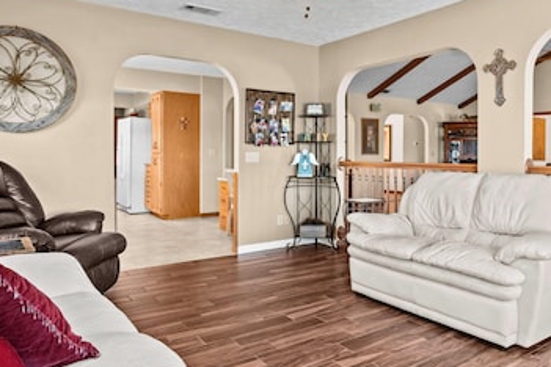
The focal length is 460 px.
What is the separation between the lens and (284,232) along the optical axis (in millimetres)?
5970

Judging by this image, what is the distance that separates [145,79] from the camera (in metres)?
8.19

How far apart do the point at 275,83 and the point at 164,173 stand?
341 cm

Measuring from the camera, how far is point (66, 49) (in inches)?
177

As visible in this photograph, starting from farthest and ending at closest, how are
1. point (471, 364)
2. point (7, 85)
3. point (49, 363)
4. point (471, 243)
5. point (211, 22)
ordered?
1. point (211, 22)
2. point (7, 85)
3. point (471, 243)
4. point (471, 364)
5. point (49, 363)

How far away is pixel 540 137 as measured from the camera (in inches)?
387

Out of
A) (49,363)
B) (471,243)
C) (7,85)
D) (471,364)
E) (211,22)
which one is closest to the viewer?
(49,363)

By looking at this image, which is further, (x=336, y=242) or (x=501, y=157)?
(x=336, y=242)

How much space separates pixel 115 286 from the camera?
4.41 meters

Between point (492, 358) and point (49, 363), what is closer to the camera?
point (49, 363)

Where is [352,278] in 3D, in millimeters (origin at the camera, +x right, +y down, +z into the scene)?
(651, 773, 3809)

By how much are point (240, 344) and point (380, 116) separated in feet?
26.8

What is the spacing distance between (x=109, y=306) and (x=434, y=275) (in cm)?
195

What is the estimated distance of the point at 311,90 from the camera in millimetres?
6085

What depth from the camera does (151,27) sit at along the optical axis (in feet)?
16.1

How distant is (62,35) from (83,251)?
7.13 ft

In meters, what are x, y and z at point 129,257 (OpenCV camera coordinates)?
(-1.57, 0.80, 5.48)

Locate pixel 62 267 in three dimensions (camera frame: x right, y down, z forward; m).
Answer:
(-1.07, 0.42, 2.59)

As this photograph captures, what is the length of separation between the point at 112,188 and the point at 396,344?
3.19 m

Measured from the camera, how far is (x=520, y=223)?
10.3 ft

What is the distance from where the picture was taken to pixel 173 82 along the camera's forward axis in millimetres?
8411

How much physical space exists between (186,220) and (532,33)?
6.33m

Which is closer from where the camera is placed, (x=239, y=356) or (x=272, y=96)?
(x=239, y=356)
